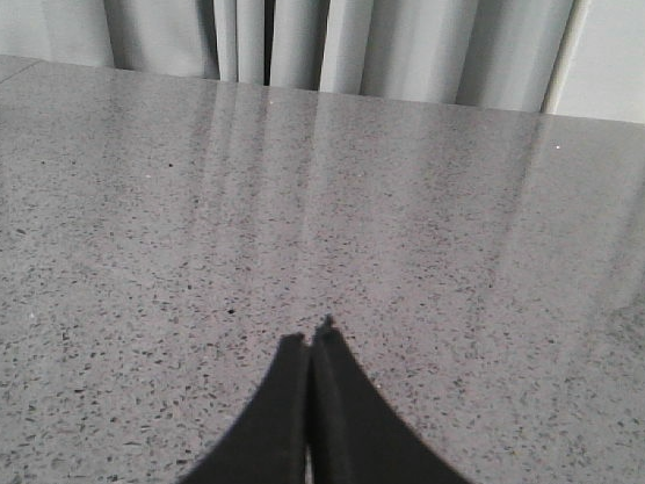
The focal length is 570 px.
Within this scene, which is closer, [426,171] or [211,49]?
[426,171]

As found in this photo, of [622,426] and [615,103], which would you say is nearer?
[622,426]

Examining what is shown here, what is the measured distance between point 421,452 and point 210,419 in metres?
0.15

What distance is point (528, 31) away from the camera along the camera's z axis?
0.64m

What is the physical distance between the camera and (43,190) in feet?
1.12

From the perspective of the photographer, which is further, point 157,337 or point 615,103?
point 615,103

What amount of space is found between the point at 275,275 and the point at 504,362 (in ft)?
0.38

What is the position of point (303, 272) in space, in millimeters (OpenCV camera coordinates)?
(-10, 16, 297)

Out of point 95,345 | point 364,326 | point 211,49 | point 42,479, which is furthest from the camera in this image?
point 211,49

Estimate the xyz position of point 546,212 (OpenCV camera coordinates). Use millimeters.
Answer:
(161, -21, 412)

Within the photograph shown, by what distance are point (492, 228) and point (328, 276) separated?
0.14m

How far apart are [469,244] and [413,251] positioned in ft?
0.13

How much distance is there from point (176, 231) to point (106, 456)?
0.499 feet

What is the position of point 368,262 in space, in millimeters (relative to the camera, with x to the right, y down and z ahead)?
(25, 11, 314)

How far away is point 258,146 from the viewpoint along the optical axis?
18.09 inches

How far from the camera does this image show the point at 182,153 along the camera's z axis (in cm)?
42.3

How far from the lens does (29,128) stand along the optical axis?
0.43m

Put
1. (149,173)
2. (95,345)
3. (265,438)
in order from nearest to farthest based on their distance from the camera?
1. (265,438)
2. (95,345)
3. (149,173)

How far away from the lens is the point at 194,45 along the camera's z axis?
650 mm

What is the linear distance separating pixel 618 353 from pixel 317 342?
21.9 centimetres

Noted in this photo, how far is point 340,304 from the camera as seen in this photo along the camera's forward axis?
27.7cm

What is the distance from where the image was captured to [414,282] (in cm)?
30.4

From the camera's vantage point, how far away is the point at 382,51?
26.29 inches
